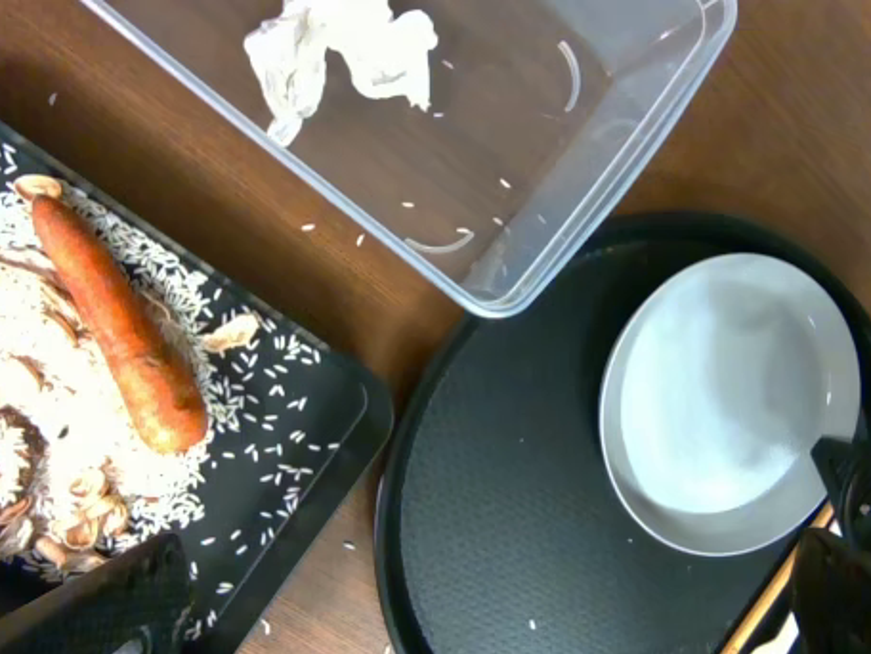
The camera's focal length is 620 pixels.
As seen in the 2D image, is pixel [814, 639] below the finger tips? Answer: Yes.
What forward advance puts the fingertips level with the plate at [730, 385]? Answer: Approximately 27.4 cm.
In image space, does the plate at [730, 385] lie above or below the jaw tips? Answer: Above.
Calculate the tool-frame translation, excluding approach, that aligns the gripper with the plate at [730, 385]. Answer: 15.0 cm to the right and 12.5 cm down.
